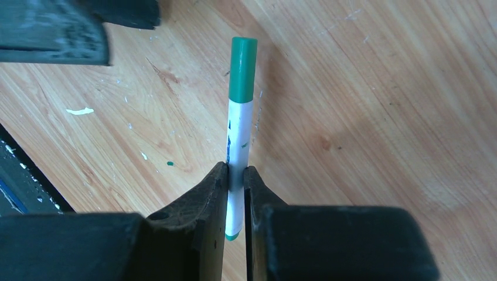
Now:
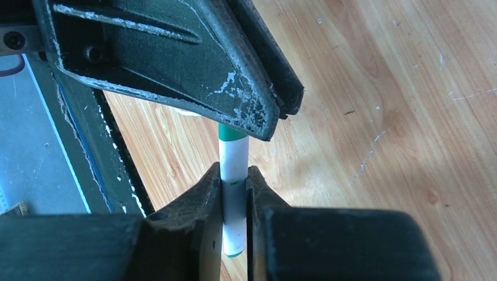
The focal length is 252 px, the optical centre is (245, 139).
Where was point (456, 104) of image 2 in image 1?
[321, 39]
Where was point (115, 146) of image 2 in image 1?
[23, 166]
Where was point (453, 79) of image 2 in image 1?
[312, 12]
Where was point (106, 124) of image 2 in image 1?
[6, 145]
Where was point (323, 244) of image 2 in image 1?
on the gripper
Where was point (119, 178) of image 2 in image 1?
[40, 200]
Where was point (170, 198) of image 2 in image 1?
[95, 206]
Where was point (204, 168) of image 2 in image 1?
[116, 167]
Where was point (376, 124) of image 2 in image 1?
[256, 79]
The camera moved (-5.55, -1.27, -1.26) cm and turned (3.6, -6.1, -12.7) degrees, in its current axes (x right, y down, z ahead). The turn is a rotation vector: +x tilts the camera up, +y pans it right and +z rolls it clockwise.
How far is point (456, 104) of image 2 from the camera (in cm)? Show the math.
Same point in image 1: (321, 39)
Lens distortion: small
With the camera's turn undone = (321, 39) rotated by (-3.6, 6.1, 12.7) degrees = (368, 75)
Shift in x = 368 - 456 = -88 px
Pixels from centre = 368 - 245 = 123 px
Depth = (focal length * move right - pixels from centre * move ahead) / shift = (252 * (-5.55) - 123 * (-1.26)) / (-88) = (-1398.6 - (-154.98)) / (-88) = -1243.62 / (-88) = 14.1 cm
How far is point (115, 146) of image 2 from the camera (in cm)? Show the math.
Same point in image 1: (23, 166)
Lens distortion: small
With the camera's turn undone = (23, 166) rotated by (-3.6, 6.1, 12.7) degrees = (64, 136)
Shift in x = 64 - 115 = -51 px
Pixels from centre = 64 - 245 = -181 px
Depth = (focal length * move right - pixels from centre * move ahead) / shift = (252 * (-5.55) - (-181) * (-1.26)) / (-51) = (-1398.6 - 228.06) / (-51) = -1626.66 / (-51) = 31.9 cm
